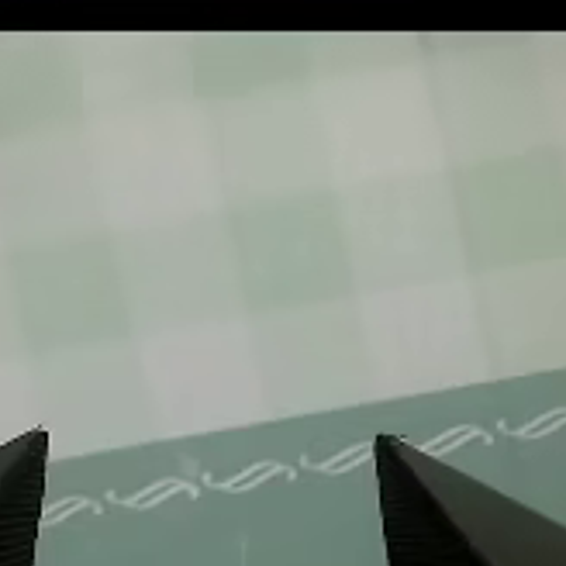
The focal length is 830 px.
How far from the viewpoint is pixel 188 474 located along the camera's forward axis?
0.947 feet

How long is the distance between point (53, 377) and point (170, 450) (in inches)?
1.92

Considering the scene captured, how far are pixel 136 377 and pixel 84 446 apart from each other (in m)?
0.031

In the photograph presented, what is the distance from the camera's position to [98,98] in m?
0.288

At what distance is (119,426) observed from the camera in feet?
0.943

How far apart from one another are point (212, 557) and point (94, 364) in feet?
0.264

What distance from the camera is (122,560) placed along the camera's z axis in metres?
0.287

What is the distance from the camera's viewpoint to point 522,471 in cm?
29.5

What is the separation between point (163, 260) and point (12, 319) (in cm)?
5.7

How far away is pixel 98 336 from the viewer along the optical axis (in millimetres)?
288

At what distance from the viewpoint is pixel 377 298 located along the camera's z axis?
29.4 centimetres

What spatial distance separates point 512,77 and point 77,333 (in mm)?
175

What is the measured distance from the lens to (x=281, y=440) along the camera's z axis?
0.291 m

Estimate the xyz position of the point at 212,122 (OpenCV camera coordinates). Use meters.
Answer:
(-0.025, -0.056, 0.291)

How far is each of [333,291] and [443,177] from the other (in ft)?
0.180

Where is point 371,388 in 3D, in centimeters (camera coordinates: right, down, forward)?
(3.1, 3.7, 29.3)

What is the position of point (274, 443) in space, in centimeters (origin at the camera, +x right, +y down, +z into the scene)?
(-0.3, 5.7, 29.0)

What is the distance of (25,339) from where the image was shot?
286mm
